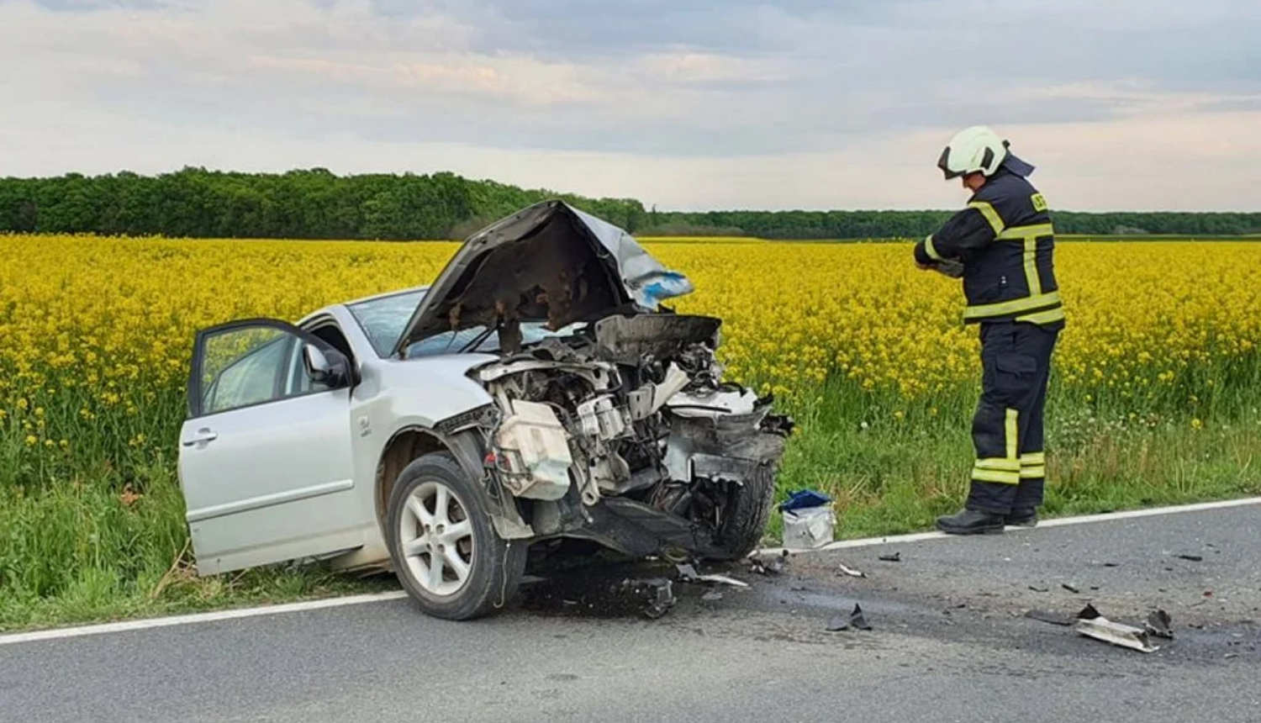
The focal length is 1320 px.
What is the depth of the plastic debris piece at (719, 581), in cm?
618.0
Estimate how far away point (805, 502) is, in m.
7.004
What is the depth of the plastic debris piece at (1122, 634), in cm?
512.9
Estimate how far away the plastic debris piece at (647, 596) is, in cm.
577.0
